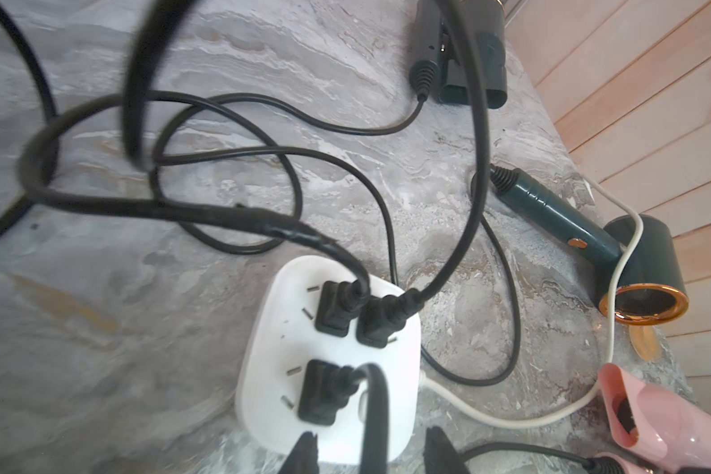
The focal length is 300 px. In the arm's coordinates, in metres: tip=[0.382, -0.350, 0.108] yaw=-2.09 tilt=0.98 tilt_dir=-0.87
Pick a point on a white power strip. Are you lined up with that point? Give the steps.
White power strip: pixel (286, 342)
Spot straight below the gripper: (372, 442)
Error right in the image ≈ -0.020 m
Error up in the image ≈ 0.037 m
Image right, in the arm's axes = (cos(yaw), sin(yaw)) = (cos(-2.09), sin(-2.09)) = (-0.496, -0.868)
Image up, in the arm's axes = (-sin(yaw), cos(yaw)) = (0.868, -0.496)
Move = error right × image right + error up × image up = -0.020 × (-0.496, -0.868) + 0.037 × (0.868, -0.496) = (0.042, -0.001) m
Goal = tip + move = (0.382, -0.350) + (0.042, -0.001) = (0.424, -0.351) m
Distance to move = √(0.042² + (-0.001)²) = 0.042 m
Lined up (within 0.02 m)? 0.042 ≥ 0.02, so no
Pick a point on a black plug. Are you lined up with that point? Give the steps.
Black plug: pixel (330, 383)
Spot straight below the gripper: (372, 442)
Error right in the image ≈ -0.001 m
Error up in the image ≈ 0.019 m
Image right, in the arm's axes = (cos(yaw), sin(yaw)) = (cos(-2.09), sin(-2.09)) = (-0.496, -0.868)
Image up, in the arm's axes = (-sin(yaw), cos(yaw)) = (0.868, -0.496)
Move = error right × image right + error up × image up = -0.001 × (-0.496, -0.868) + 0.019 × (0.868, -0.496) = (0.017, -0.009) m
Goal = tip + move = (0.382, -0.350) + (0.017, -0.009) = (0.399, -0.359) m
Distance to move = √(0.017² + (-0.009)²) = 0.019 m
Lined up (within 0.02 m)? 0.019 < 0.02, so yes
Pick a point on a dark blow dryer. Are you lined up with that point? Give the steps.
Dark blow dryer: pixel (653, 301)
Spot straight below the gripper: (372, 442)
Error right in the image ≈ 0.373 m
Error up in the image ≈ 0.115 m
Image right, in the arm's axes = (cos(yaw), sin(yaw)) = (cos(-2.09), sin(-2.09)) = (-0.496, -0.868)
Image up, in the arm's axes = (-sin(yaw), cos(yaw)) = (0.868, -0.496)
Move = error right × image right + error up × image up = 0.373 × (-0.496, -0.868) + 0.115 × (0.868, -0.496) = (-0.085, -0.381) m
Goal = tip + move = (0.382, -0.350) + (-0.085, -0.381) = (0.297, -0.731) m
Distance to move = √((-0.085)² + (-0.381)²) = 0.390 m
Lined up (within 0.02 m)? 0.390 ≥ 0.02, so no
